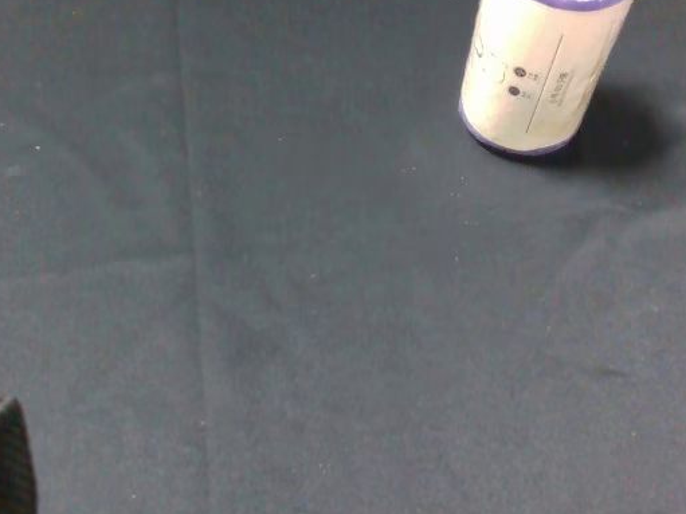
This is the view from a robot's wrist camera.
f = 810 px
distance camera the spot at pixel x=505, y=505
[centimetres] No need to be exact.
Approximately 34 cm
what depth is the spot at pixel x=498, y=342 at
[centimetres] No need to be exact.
Approximately 38 cm
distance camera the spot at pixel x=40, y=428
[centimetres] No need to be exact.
Approximately 35 cm
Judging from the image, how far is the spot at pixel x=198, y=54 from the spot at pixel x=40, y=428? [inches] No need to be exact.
Approximately 9 in
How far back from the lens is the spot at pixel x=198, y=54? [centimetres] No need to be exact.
Approximately 46 cm
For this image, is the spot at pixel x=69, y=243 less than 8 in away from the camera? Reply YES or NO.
NO
